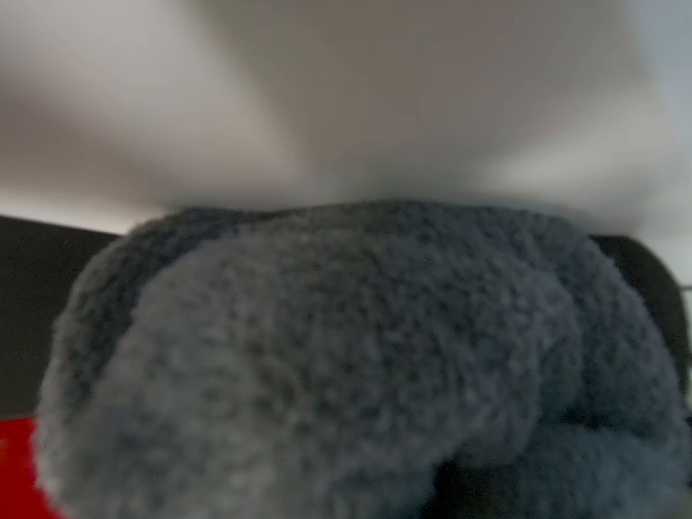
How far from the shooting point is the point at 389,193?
0.211 feet

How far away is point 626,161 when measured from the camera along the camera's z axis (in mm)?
50

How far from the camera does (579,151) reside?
4.9 centimetres

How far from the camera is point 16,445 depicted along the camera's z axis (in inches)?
10.93

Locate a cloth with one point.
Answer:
(355, 365)

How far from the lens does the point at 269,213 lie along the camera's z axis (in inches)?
2.74
